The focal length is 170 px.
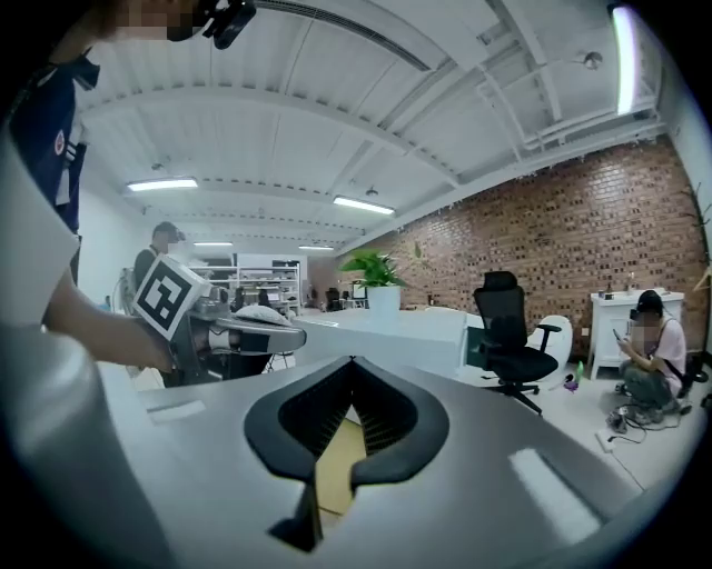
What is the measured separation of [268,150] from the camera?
1.805 meters

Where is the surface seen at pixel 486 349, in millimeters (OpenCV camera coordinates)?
(1002, 535, 1053)

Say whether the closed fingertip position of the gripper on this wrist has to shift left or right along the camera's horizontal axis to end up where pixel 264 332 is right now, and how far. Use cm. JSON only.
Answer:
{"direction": "left", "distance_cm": 9.2}

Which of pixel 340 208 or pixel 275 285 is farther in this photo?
pixel 275 285

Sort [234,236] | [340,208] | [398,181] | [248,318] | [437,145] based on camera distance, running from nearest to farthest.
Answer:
[248,318], [437,145], [398,181], [340,208], [234,236]

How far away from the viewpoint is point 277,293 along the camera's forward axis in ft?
15.298

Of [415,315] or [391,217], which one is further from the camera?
[391,217]

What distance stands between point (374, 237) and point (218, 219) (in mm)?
4003

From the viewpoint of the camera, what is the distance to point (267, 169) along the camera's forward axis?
2.182 metres

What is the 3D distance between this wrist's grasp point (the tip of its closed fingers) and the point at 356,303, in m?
4.630

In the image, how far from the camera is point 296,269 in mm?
4794

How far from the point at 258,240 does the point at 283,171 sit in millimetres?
2810

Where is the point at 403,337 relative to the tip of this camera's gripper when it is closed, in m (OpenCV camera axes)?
(0.090, 0.047, 0.174)

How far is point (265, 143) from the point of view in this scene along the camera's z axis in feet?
5.510

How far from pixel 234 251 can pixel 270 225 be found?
155.0 cm

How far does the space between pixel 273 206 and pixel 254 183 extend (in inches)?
33.04

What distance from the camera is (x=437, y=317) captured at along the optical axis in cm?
40.8

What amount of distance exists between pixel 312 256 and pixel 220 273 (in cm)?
283.0

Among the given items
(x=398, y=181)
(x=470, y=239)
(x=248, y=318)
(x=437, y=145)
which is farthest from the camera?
(x=398, y=181)

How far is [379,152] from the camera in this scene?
2.018 meters

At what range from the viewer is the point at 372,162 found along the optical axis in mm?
2238

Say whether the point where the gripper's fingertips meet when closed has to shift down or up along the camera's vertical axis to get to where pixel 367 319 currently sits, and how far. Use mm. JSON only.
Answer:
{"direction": "down", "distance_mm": 55}

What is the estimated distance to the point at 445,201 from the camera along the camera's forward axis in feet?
8.672

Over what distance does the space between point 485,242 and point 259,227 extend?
5.138 m

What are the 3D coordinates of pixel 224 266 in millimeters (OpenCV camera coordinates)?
(-3972, -411, 4374)

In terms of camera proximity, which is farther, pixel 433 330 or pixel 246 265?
pixel 246 265

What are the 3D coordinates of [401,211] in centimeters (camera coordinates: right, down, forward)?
(104.1, -156.3, 366.3)
